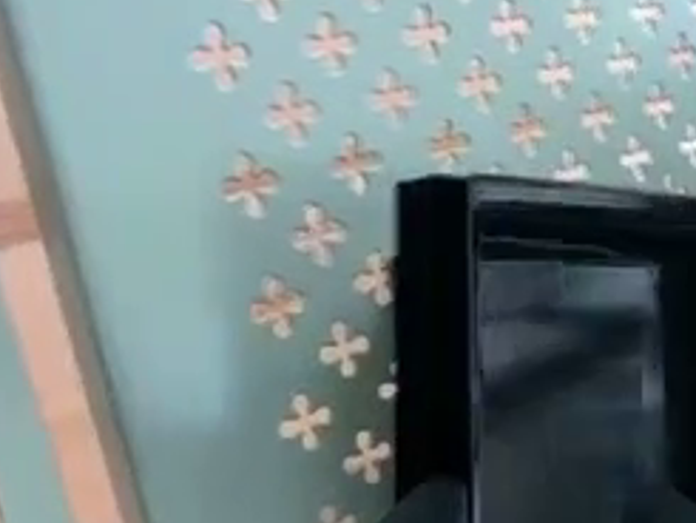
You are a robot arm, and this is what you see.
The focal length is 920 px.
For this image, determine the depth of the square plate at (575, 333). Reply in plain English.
Looking through the camera, the square plate at (575, 333) is about 0.131 m away.
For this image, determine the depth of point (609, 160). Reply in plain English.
Looking through the camera, point (609, 160) is about 0.156 m away.
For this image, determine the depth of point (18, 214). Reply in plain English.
Looking through the camera, point (18, 214) is about 0.241 m away.
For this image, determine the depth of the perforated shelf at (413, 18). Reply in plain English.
Looking through the camera, the perforated shelf at (413, 18) is about 0.137 m away.
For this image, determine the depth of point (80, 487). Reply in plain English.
Looking through the camera, point (80, 487) is about 0.245 m away.
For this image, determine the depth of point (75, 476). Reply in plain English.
Looking through the camera, point (75, 476) is about 0.245 m away.
